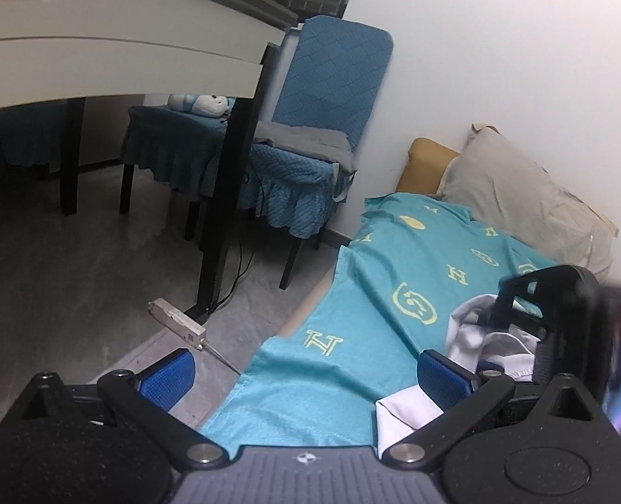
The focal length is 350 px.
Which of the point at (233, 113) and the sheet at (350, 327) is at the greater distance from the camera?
point at (233, 113)
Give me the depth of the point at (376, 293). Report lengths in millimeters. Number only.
485
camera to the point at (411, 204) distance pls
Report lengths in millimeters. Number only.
1012
